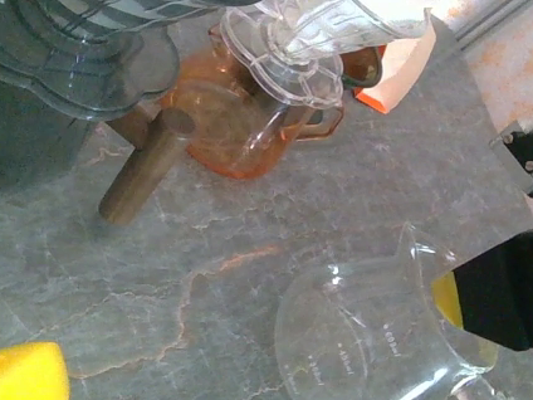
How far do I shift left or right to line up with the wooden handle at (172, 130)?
0.062 m left, more or less.

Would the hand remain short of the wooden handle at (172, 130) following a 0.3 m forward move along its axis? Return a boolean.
false

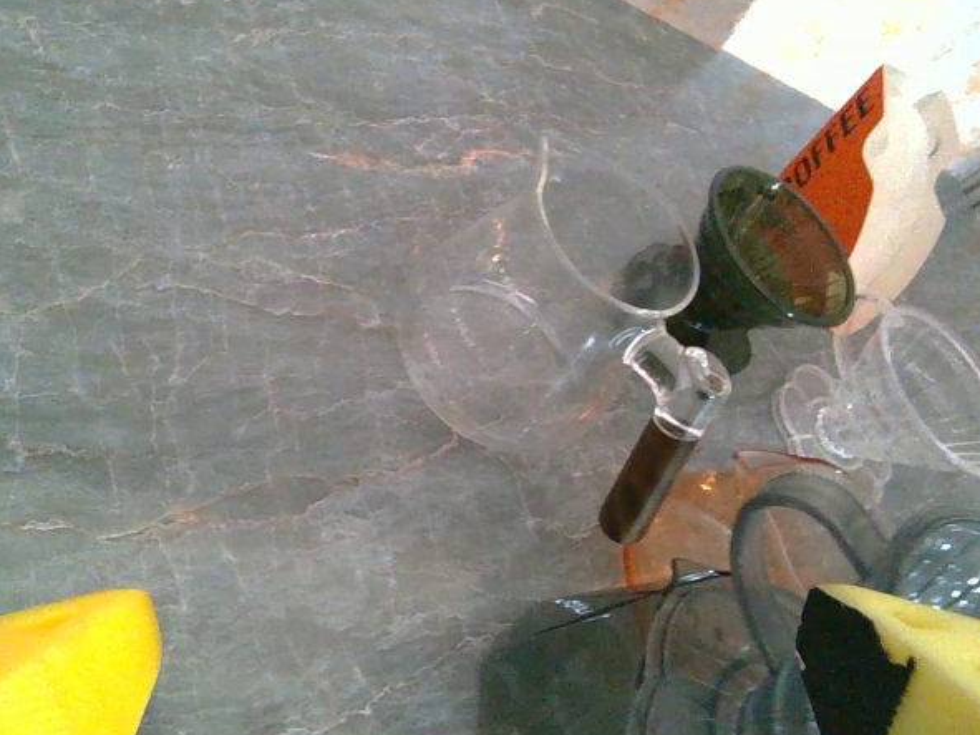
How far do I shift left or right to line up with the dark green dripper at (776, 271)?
0.183 m right, more or less.

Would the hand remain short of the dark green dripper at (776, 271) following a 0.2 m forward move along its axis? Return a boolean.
true

